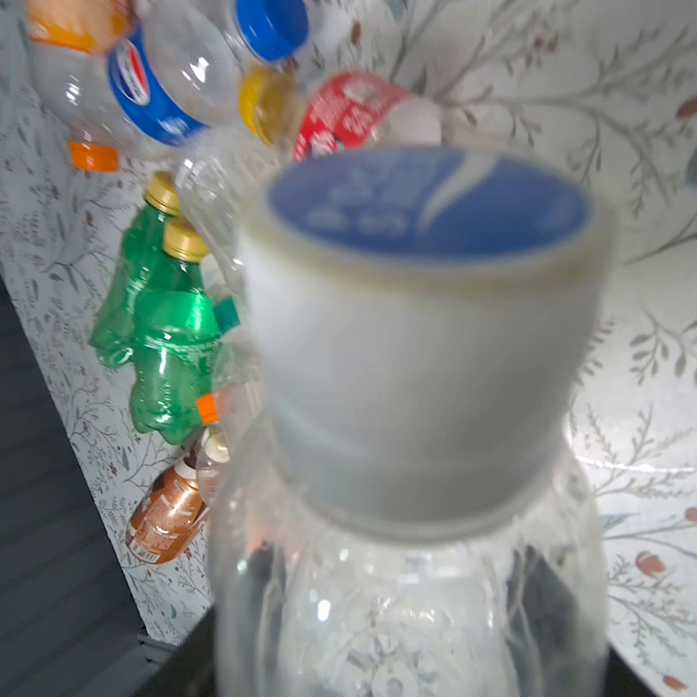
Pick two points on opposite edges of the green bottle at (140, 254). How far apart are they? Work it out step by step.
Physical size ≈ 16.3 cm
Opposite edges: (105, 366), (167, 172)
Size in the image = sqrt((167 - 105)^2 + (366 - 172)^2) = 204 px
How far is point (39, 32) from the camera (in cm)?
24.8
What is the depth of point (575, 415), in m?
0.178
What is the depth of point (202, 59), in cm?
18.9
